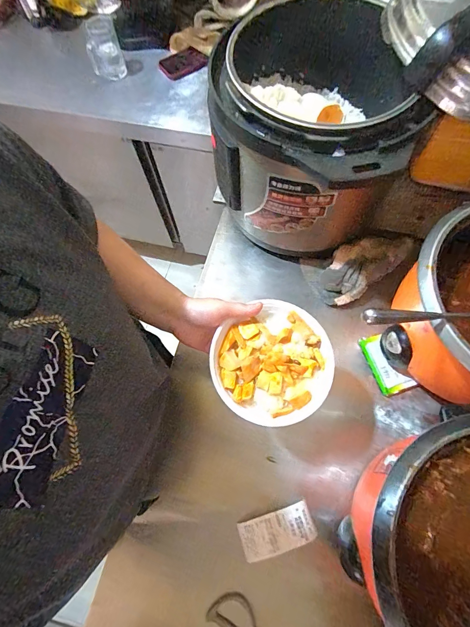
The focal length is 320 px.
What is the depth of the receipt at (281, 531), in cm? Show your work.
Edge pixels: (241, 545), (312, 520)
True size ≈ 12.1 cm
Size in pixels = √((312 − 241)² + (545 − 520)²) = 75 px
Distance = focal length × true size ÷ size in pixels = 320 × 12.1 ÷ 75 = 51.6 cm
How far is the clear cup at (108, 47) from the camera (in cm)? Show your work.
Edge pixels: (94, 15), (113, 81)
True size ≈ 18.8 cm
Size in pixels = √((113 − 94)² + (81 − 15)²) = 69 px
Distance = focal length × true size ÷ size in pixels = 320 × 18.8 ÷ 69 = 87.2 cm
